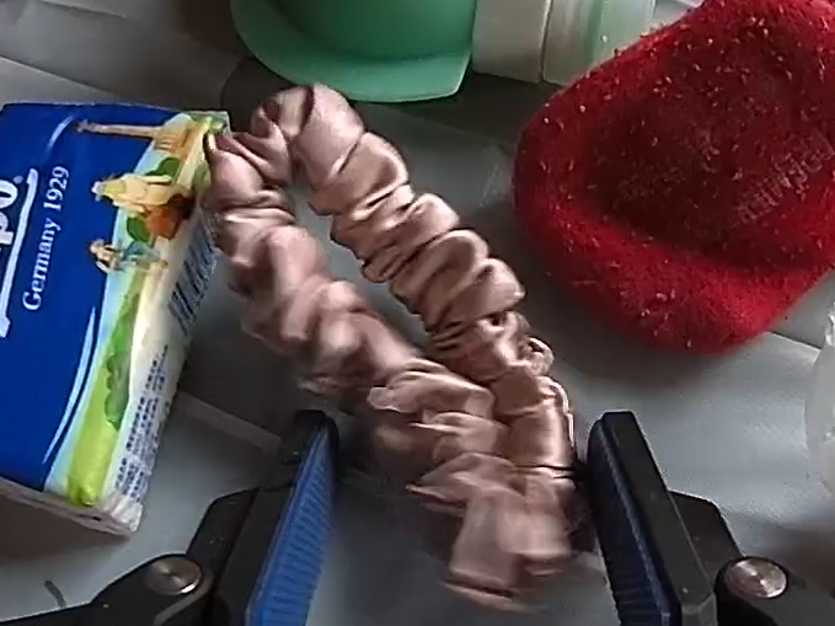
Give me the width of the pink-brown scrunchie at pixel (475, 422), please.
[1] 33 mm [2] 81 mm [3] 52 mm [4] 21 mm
1

